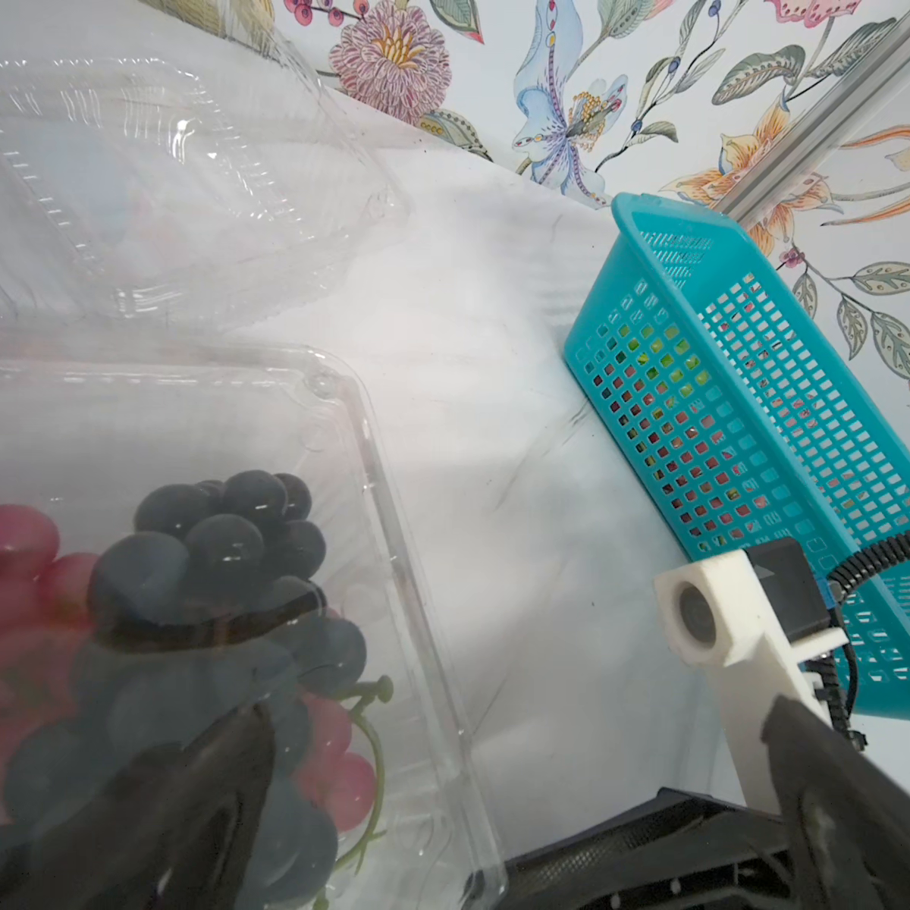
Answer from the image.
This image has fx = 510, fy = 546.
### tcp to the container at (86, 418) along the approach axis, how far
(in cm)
9.8 cm

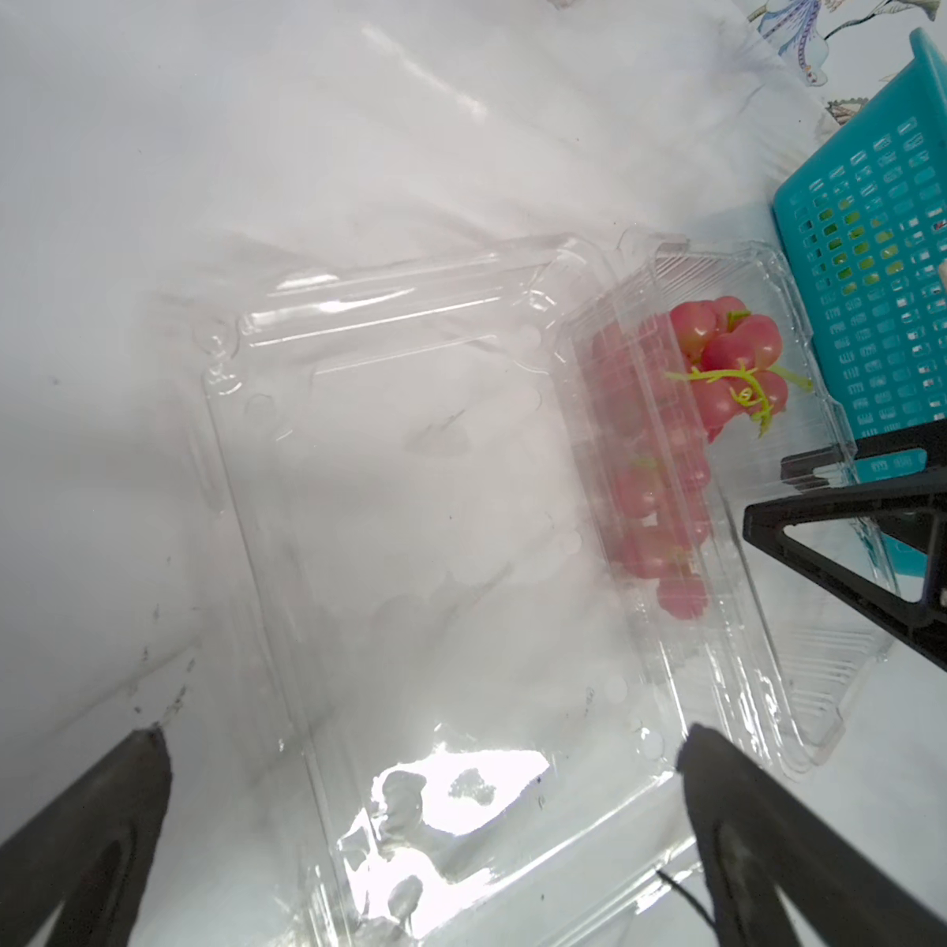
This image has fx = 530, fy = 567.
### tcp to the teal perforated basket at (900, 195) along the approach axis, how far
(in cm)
30.5 cm

